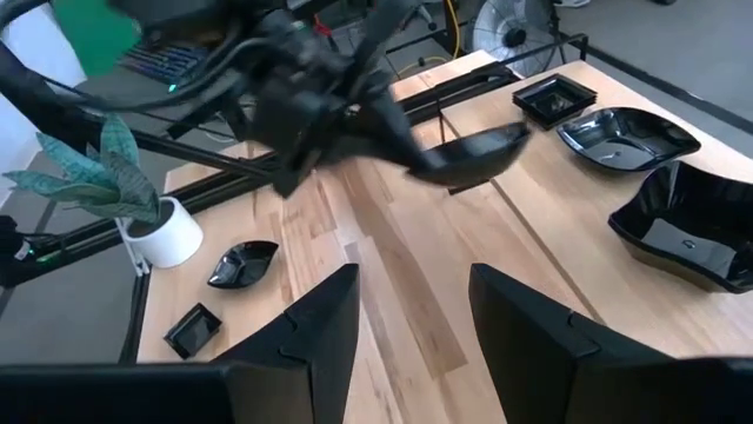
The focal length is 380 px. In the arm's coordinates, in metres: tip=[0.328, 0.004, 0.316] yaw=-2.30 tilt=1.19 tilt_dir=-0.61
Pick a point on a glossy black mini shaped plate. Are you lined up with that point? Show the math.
Glossy black mini shaped plate: pixel (684, 224)
Going straight down, the gripper lands: below the image
Error right in the image ≈ 0.178 m
Error up in the image ≈ 0.137 m
Image right, in the arm's axes = (cos(yaw), sin(yaw)) = (cos(-2.30), sin(-2.30)) = (-0.666, -0.746)
Image up, in the arm's axes = (-sin(yaw), cos(yaw)) = (0.746, -0.666)
Move = error right × image right + error up × image up = 0.178 × (-0.666, -0.746) + 0.137 × (0.746, -0.666) = (-0.016, -0.224) m
Goal = tip + move = (0.328, 0.004) + (-0.016, -0.224) = (0.312, -0.220) m
Length of the move = √((-0.016)² + (-0.224)²) = 0.225 m
Lined up (within 0.02 m)? 0.225 ≥ 0.02, so no
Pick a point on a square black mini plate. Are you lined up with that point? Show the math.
Square black mini plate: pixel (553, 100)
Going straight down, the gripper lands: below the image
Error right in the image ≈ 0.138 m
Error up in the image ≈ 0.322 m
Image right, in the arm's axes = (cos(yaw), sin(yaw)) = (cos(-2.30), sin(-2.30)) = (-0.666, -0.746)
Image up, in the arm's axes = (-sin(yaw), cos(yaw)) = (0.746, -0.666)
Move = error right × image right + error up × image up = 0.138 × (-0.666, -0.746) + 0.322 × (0.746, -0.666) = (0.148, -0.317) m
Goal = tip + move = (0.328, 0.004) + (0.148, -0.317) = (0.476, -0.313) m
Length of the move = √(0.148² + (-0.317)²) = 0.350 m
Lined up (within 0.02 m)? 0.350 ≥ 0.02, so no
